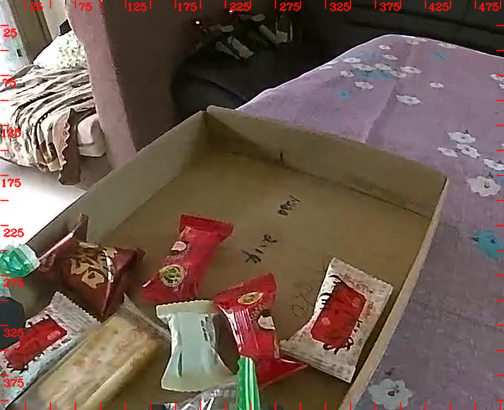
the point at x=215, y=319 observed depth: 8.4 in
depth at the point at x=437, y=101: 17.9 in
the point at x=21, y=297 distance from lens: 9.5 in
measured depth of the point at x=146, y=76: 51.7 in
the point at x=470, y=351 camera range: 8.0 in
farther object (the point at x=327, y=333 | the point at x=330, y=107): The point at x=330, y=107
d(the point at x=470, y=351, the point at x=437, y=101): 13.1 in
